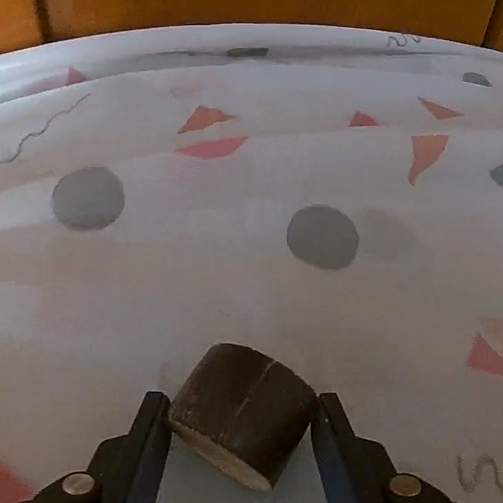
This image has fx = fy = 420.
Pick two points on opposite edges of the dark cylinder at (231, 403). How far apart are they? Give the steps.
Physical size ≈ 3.3 cm
Opposite edges: (190, 373), (295, 449)
Size in the image = √((295 - 190)² + (449 - 373)²) = 130 px
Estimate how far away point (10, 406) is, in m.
0.124
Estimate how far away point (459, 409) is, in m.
0.136
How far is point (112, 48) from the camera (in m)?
0.240
